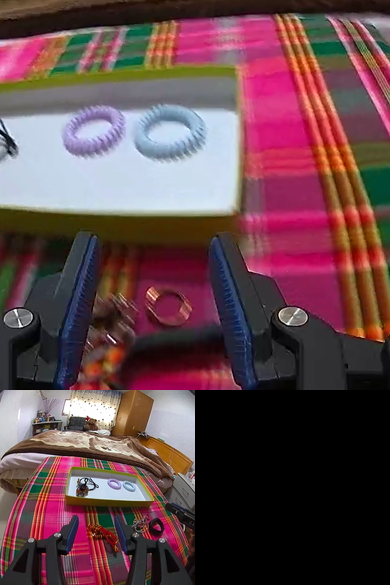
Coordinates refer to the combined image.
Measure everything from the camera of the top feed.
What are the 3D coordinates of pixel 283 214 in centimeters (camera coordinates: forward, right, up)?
(23.4, 5.4, -1.2)

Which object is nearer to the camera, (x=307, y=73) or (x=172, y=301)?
(x=172, y=301)

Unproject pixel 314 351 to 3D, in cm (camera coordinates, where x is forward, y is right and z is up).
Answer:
(7.2, 2.5, -3.2)

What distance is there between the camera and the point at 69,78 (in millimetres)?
318

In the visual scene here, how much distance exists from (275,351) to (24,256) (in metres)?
0.198

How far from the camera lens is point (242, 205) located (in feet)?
0.791

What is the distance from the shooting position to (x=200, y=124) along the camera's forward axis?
0.941ft

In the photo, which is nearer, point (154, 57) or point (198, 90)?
point (198, 90)

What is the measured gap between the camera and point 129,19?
545 millimetres

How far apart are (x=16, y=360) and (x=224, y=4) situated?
555 mm

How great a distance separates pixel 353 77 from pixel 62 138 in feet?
0.865

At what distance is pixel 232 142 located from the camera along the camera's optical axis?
28.1cm

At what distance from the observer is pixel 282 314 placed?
8.3 centimetres

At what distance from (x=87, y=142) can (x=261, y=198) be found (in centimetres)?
13.8

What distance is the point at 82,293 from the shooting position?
90 millimetres

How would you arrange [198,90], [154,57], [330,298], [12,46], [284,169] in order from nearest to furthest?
[330,298] < [284,169] < [198,90] < [154,57] < [12,46]

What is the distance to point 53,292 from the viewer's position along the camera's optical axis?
0.285 feet
